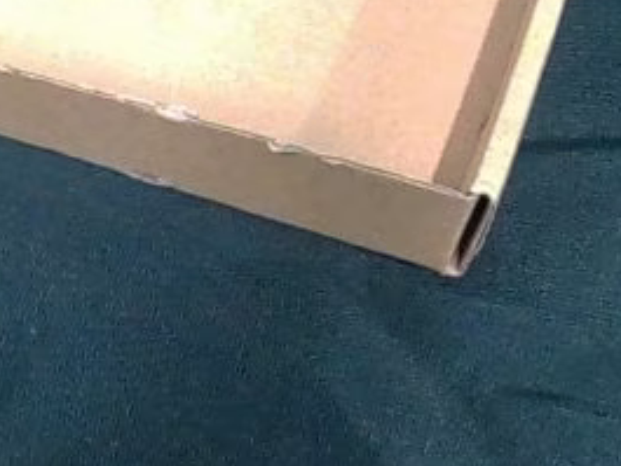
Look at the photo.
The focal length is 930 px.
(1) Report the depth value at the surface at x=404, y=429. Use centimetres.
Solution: about 21.5 cm
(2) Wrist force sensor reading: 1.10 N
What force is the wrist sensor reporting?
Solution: 1.10 N
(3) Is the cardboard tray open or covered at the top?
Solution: Open at the top
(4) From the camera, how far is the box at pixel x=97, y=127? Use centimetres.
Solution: about 22.1 cm
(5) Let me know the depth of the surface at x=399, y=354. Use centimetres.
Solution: about 22.3 cm
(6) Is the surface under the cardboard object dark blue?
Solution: Yes, the surface beneath it is dark blue.
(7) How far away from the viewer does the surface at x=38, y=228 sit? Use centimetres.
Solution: about 23.1 cm
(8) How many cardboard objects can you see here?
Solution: There is one cardboard object in view.
